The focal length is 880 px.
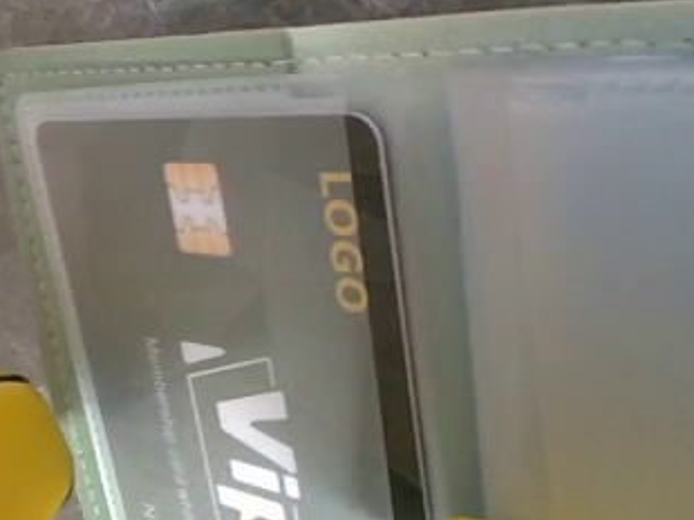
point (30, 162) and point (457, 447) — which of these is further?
point (30, 162)

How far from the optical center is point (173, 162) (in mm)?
102

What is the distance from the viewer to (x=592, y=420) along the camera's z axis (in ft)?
0.27

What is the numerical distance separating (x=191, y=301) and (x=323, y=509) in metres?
0.03

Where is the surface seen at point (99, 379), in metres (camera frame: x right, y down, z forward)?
(-0.035, 0.017, 0.124)

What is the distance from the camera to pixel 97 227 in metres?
0.11

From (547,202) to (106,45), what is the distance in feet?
0.20

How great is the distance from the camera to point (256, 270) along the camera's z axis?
0.10 metres

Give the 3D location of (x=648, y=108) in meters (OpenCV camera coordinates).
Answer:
(0.026, -0.013, 0.073)

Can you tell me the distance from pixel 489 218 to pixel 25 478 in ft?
0.22

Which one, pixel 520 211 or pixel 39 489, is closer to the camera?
pixel 520 211

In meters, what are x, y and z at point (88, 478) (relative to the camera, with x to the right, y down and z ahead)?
(-0.041, 0.035, 0.141)

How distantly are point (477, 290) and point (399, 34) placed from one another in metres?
0.03

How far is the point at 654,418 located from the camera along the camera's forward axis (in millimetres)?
80

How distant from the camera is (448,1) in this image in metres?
0.08

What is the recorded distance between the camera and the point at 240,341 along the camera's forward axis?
10.4cm

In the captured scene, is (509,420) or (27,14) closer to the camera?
(509,420)

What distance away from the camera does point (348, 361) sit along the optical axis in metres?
0.10

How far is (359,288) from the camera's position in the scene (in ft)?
0.30

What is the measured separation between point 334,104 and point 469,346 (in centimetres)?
2.7
